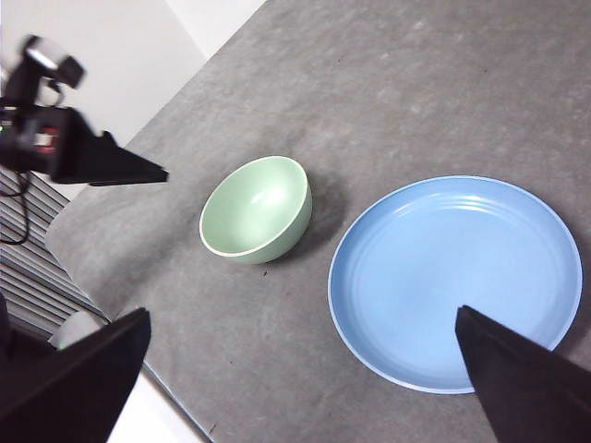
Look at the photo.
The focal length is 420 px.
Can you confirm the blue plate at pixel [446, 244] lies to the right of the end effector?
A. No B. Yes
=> B. Yes
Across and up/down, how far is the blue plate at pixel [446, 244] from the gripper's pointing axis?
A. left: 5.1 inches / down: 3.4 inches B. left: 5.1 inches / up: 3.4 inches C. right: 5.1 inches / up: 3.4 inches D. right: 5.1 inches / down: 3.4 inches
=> D. right: 5.1 inches / down: 3.4 inches
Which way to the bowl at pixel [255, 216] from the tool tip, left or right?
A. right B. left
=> B. left
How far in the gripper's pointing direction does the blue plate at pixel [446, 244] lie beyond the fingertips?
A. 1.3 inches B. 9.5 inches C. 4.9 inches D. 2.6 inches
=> B. 9.5 inches
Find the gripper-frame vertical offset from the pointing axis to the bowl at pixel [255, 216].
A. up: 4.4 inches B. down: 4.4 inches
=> B. down: 4.4 inches
